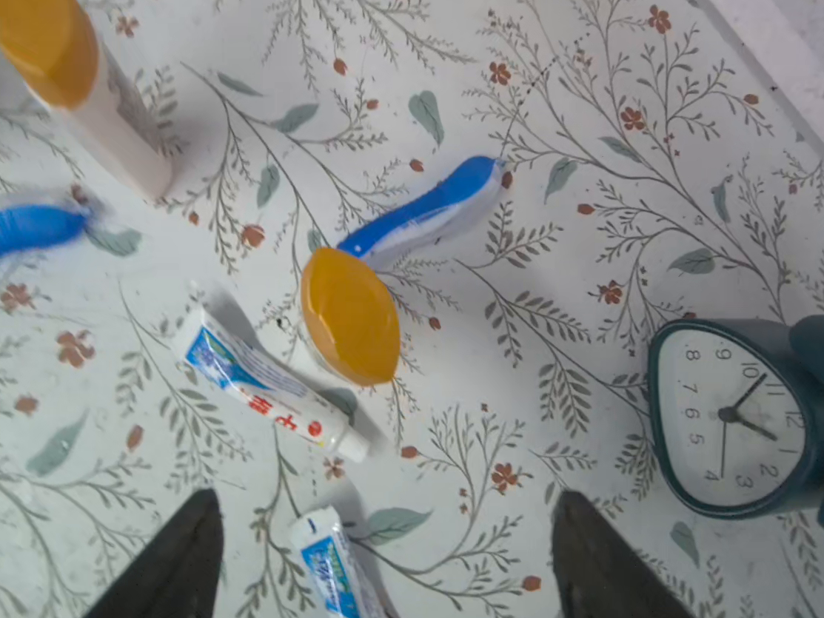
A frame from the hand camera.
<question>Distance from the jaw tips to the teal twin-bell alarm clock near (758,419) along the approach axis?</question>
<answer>0.108 m.</answer>
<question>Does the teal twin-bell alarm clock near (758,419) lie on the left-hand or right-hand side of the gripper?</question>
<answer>Right.</answer>
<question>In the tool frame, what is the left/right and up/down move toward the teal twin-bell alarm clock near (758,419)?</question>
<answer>Right 0.169 m; down 0.082 m.</answer>
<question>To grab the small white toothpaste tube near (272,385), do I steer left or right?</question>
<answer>Left.</answer>
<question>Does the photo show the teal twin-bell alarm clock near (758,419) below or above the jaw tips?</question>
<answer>Above.</answer>
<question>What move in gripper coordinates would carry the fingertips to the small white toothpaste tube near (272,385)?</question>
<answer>Left 0.056 m; down 0.075 m; forward 0.119 m.</answer>
